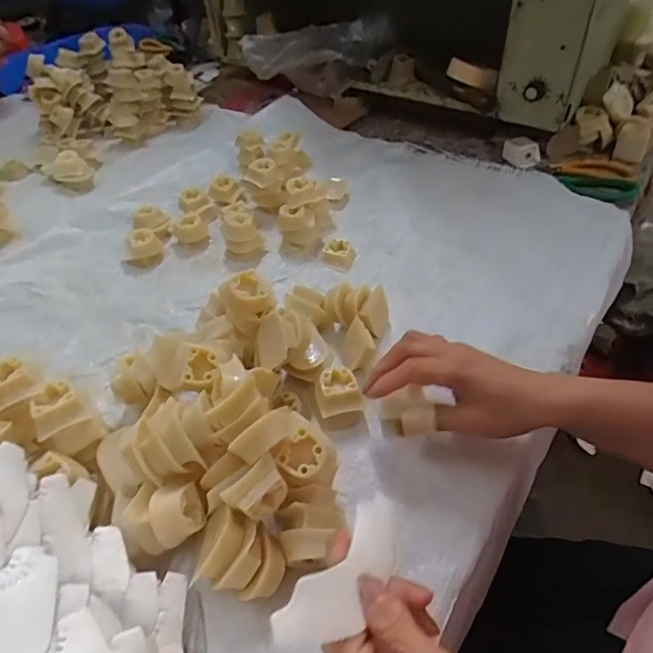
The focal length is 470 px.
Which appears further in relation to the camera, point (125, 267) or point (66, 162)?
point (66, 162)

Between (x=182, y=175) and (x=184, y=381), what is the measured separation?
0.450m

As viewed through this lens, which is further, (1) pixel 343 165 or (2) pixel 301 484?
(1) pixel 343 165

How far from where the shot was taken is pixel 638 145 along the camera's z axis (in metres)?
0.705

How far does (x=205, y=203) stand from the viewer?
0.643 metres

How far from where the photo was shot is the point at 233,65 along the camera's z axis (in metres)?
1.003

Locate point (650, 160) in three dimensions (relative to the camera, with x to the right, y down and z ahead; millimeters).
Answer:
(490, -251, 719)

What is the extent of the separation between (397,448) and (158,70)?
2.517ft

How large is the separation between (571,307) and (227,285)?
0.360 m

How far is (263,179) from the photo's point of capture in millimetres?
608

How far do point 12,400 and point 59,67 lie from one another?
2.496 ft

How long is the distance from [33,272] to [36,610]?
0.432 meters

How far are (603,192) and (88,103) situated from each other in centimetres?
83.6

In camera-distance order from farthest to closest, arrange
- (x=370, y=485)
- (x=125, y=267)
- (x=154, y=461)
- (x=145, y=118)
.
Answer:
(x=145, y=118), (x=125, y=267), (x=370, y=485), (x=154, y=461)

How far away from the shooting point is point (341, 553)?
308 mm

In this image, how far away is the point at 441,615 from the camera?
309mm

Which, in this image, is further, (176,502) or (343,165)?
(343,165)

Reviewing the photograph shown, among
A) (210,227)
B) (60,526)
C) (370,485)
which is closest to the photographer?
(60,526)

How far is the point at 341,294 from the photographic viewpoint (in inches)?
17.78

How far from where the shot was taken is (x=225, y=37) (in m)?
0.949

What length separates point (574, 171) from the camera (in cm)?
67.6

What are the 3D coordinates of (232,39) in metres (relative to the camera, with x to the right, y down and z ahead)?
(-0.186, -0.570, 0.941)

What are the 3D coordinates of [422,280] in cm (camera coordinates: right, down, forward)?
(10.8, -5.2, 53.8)
